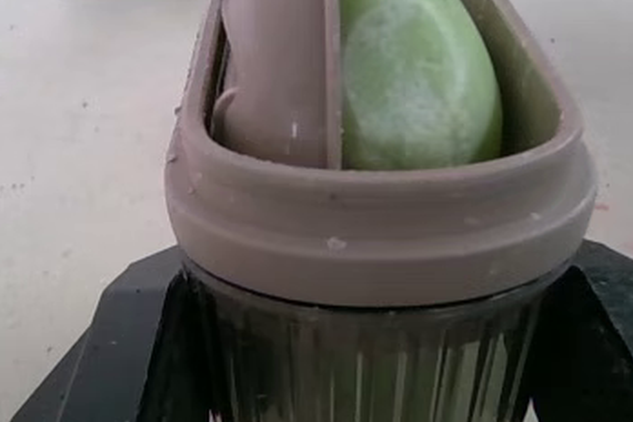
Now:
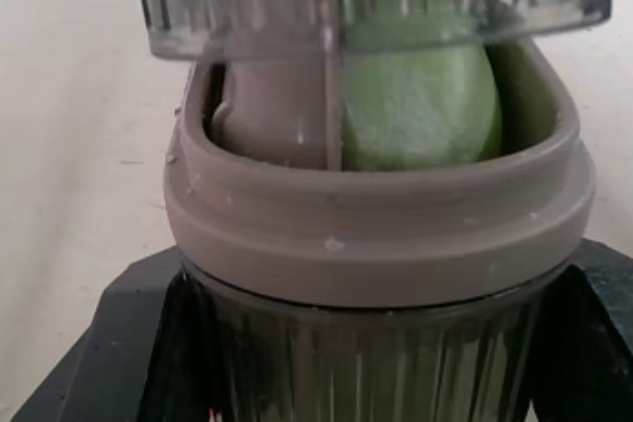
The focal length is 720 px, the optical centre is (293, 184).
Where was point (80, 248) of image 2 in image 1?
hidden
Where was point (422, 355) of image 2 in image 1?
on the gripper
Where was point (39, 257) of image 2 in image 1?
[138, 172]
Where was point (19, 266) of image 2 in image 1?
[121, 177]
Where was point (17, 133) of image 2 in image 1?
[123, 74]
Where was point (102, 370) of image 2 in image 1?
on the gripper
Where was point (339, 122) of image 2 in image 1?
moved
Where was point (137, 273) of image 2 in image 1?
on the gripper
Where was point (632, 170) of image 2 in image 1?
out of view
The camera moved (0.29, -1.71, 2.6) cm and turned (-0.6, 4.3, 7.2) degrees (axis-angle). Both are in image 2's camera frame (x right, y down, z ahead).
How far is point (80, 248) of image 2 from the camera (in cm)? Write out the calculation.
In image 1: hidden, so can't triangulate
Depth: about 18.1 cm
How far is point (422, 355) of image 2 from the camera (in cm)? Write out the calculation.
In image 1: it moves with the camera, so can't triangulate
Depth: about 6.9 cm
